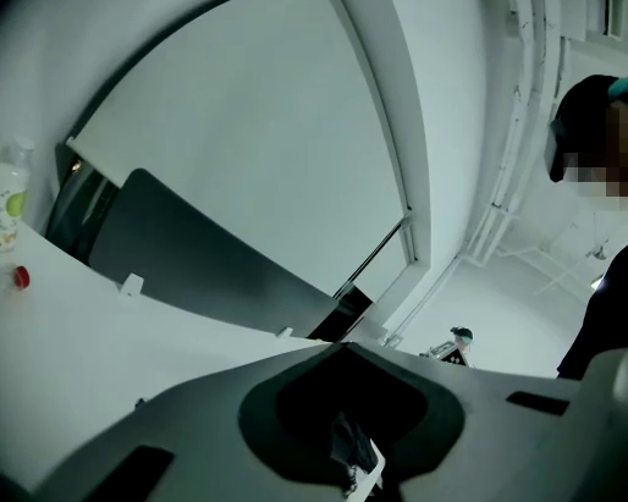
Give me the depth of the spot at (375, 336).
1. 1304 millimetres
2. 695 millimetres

1. 1304 millimetres

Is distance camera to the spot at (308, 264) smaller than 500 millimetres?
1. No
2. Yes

1. No

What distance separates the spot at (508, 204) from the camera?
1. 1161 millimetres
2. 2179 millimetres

1. 1161 millimetres

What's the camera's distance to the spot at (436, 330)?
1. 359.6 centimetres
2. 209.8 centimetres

2. 209.8 centimetres

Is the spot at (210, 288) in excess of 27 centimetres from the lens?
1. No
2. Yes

2. Yes

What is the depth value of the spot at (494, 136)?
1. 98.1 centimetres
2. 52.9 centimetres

1. 98.1 centimetres

